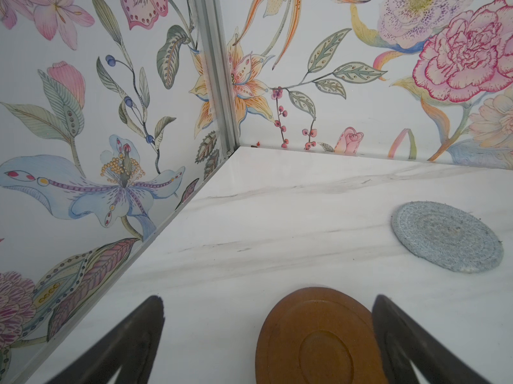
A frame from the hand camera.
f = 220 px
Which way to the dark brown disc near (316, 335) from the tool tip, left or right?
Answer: right
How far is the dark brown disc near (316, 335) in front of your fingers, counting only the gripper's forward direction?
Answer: about 4.7 cm
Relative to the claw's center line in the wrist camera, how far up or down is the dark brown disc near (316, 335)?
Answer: 9.6 cm down
